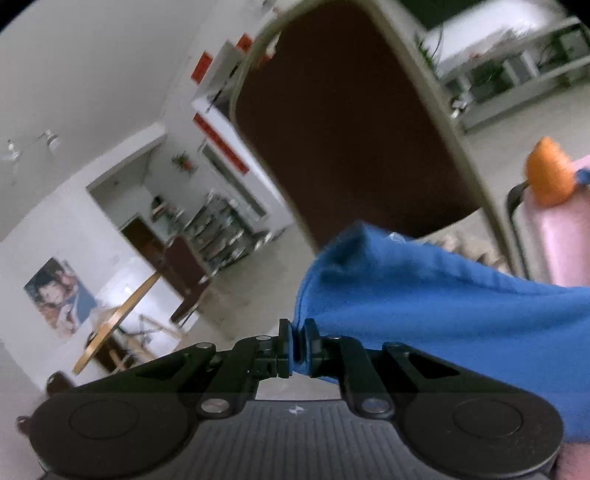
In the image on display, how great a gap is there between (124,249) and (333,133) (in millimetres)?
3246

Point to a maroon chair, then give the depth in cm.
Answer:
[343, 122], 36.1 cm

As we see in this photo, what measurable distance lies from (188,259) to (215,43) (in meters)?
2.34

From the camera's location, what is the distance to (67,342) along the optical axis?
2.09 metres

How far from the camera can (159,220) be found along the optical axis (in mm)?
4678

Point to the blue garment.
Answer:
(424, 295)

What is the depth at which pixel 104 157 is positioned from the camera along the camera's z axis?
286.4 centimetres

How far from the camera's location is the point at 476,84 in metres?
1.41

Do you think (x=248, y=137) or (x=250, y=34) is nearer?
(x=248, y=137)

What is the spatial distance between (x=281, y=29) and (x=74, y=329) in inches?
128.13

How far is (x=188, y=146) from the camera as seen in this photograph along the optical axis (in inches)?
138.07

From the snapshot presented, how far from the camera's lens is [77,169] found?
2.56m

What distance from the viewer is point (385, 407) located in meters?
0.06

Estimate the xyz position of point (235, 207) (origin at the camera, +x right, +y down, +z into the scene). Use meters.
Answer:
(-0.911, -0.755, 3.962)

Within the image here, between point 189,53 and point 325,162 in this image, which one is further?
point 189,53

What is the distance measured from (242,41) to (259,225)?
2541 mm

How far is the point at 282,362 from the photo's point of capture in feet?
0.32

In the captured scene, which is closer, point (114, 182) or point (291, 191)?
point (291, 191)

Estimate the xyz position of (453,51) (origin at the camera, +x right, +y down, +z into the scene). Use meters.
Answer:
(1.177, -1.557, 1.356)
